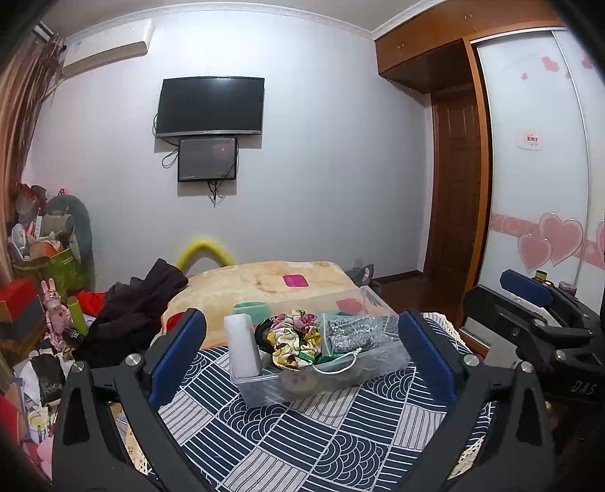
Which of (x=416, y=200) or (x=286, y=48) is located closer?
(x=286, y=48)

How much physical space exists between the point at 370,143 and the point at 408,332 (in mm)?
2008

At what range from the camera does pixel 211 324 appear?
58.7cm

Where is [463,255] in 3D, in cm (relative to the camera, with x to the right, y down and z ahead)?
(148.3, 9.7, 178.0)

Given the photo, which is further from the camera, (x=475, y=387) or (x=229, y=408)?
(x=229, y=408)

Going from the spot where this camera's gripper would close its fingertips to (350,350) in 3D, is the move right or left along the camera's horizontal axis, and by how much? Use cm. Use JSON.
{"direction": "right", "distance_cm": 6.3}

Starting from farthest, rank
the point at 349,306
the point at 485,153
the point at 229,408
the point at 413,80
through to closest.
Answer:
the point at 413,80 > the point at 485,153 > the point at 349,306 > the point at 229,408

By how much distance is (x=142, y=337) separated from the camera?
22.99 inches

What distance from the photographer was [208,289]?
71.0cm

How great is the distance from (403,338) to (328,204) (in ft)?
5.732

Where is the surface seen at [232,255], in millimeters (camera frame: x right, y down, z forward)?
(-511, 79, 1631)

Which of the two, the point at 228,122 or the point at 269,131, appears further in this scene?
the point at 269,131

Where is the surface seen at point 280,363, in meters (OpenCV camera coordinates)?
(-0.026, 0.136, 0.240)

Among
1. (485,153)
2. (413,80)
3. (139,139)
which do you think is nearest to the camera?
(485,153)

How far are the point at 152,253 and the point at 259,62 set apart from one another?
1.606 metres

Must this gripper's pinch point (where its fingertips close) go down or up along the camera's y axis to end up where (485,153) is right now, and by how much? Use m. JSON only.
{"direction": "up", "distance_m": 0.560}

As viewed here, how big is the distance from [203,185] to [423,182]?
2.074m

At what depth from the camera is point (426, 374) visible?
0.080 m

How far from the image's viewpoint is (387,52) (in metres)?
1.468

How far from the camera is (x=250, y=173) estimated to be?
153.4 centimetres

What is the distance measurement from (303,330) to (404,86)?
2.502 m

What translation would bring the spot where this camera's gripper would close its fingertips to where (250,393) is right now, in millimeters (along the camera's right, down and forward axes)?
(-66, 152, 112)

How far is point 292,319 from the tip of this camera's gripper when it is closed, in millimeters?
169

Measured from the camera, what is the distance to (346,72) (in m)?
1.569

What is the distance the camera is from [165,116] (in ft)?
3.808

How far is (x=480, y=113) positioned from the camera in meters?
0.906

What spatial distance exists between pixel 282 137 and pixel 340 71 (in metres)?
0.827
